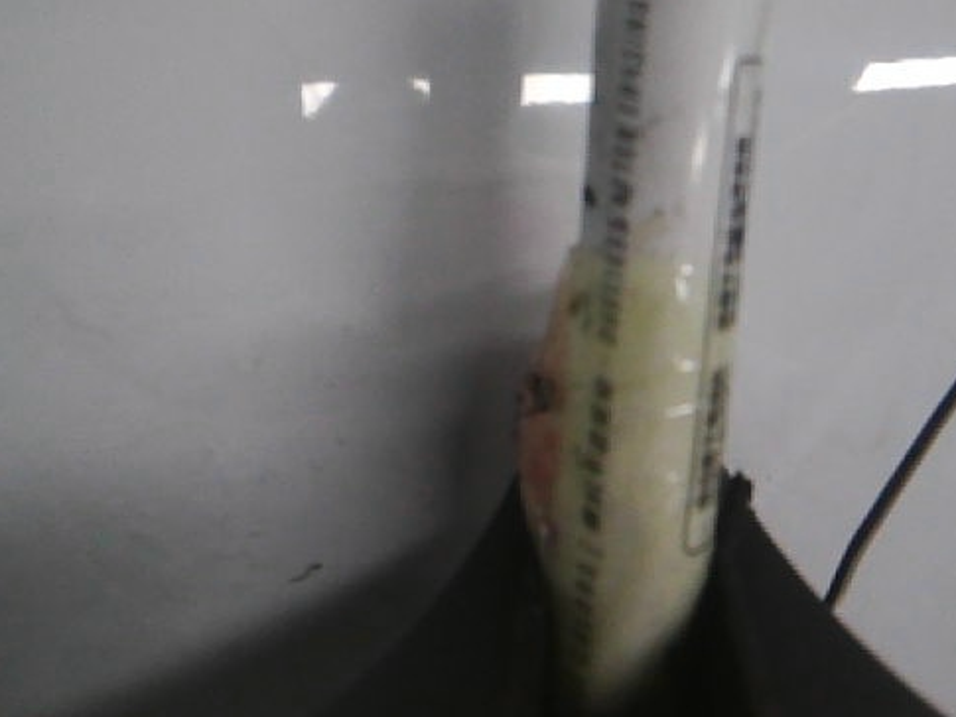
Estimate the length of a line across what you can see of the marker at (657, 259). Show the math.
Physical size ≈ 1.4 cm
Edge pixels: (573, 251), (741, 268)
Apparent size = √((741 - 573)² + (268 - 251)²) = 169 px
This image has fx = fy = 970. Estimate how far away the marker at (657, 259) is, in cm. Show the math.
Depth = focal length × physical size / apparent size = 970 × 1.4 / 169 = 8.0 cm
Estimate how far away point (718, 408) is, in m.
0.084
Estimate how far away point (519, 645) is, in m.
0.075
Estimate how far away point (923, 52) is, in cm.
13.0
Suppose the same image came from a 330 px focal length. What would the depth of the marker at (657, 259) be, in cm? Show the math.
Depth = focal length × physical size / apparent size = 330 × 1.4 / 169 = 2.7 cm
